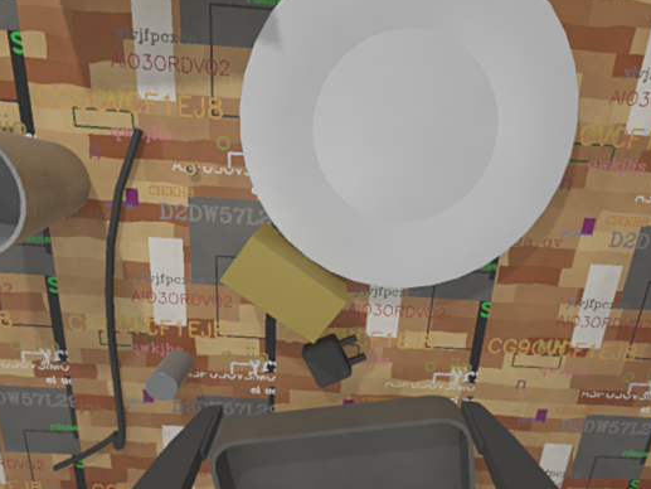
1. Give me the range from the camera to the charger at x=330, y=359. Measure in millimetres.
Approximately 337 mm.
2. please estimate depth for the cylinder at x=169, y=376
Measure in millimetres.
Approximately 325 mm.
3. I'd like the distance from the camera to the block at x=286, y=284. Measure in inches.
Approximately 11.1 in.
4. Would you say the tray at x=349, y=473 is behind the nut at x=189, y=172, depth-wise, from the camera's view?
Yes.
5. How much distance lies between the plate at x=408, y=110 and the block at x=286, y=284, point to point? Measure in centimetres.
Approximately 17.3 cm.
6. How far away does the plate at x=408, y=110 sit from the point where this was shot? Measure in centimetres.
Approximately 28.8 cm.
